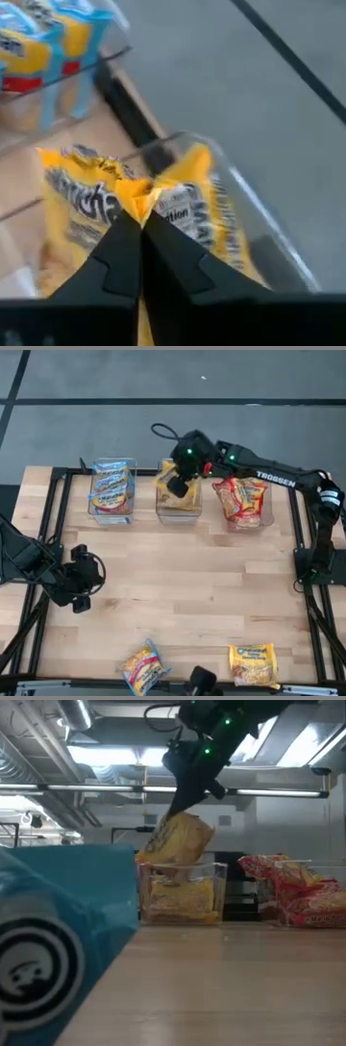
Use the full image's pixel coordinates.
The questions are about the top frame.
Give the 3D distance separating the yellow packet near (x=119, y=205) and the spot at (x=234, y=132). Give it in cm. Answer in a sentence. Going straight from the yellow packet near (x=119, y=205) to the spot at (x=234, y=132) covers 134.9 centimetres.
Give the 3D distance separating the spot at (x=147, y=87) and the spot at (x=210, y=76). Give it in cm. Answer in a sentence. Going straight from the spot at (x=147, y=87) to the spot at (x=210, y=76) covers 27.5 centimetres.
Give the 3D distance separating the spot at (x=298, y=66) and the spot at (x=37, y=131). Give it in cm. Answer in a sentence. Going straight from the spot at (x=298, y=66) to the spot at (x=37, y=131) covers 154.7 centimetres.
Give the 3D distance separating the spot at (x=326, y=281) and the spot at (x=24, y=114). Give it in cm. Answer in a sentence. Going straight from the spot at (x=326, y=281) to the spot at (x=24, y=114) covers 123.9 centimetres.
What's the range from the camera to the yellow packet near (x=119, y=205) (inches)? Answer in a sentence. In this image, the depth of the yellow packet near (x=119, y=205) is roughly 4.3 inches.
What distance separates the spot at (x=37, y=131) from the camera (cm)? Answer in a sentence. The depth of the spot at (x=37, y=131) is 33.6 centimetres.
